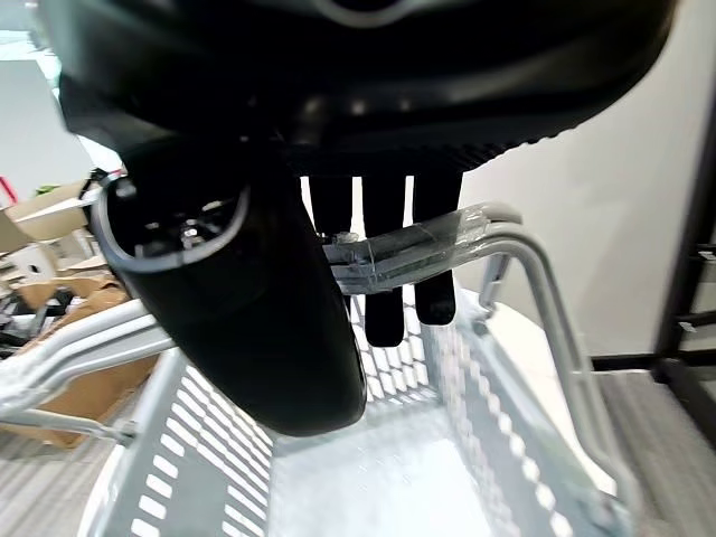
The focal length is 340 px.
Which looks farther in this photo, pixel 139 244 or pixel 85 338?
pixel 85 338

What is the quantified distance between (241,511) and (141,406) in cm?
14.6

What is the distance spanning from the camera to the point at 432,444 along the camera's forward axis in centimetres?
38.0

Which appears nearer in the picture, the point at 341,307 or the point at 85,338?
the point at 341,307

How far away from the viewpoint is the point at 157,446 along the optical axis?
9.34 inches

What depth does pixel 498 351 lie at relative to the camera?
0.228 meters

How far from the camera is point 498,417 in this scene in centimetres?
22.4

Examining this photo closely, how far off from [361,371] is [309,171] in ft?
0.174

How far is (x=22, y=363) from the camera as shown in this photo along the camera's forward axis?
13.7 cm

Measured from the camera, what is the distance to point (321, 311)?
70mm

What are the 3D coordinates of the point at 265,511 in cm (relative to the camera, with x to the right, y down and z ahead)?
(-9.6, 24.3, 35.0)

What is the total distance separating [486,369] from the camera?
0.231 m

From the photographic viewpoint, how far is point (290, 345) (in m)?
0.068

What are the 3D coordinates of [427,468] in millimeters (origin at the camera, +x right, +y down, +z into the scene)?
(76, 204, 364)

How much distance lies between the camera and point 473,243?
9.4cm

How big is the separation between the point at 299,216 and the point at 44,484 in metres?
1.565

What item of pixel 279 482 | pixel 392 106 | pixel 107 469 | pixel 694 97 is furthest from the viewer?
pixel 694 97

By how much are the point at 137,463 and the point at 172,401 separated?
0.166 feet

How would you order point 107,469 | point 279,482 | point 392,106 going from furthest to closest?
point 279,482 > point 107,469 > point 392,106

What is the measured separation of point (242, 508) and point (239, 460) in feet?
0.132

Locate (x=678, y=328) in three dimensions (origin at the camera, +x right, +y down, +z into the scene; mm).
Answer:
(735, 113, 767)

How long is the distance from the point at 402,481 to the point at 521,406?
8.96 inches
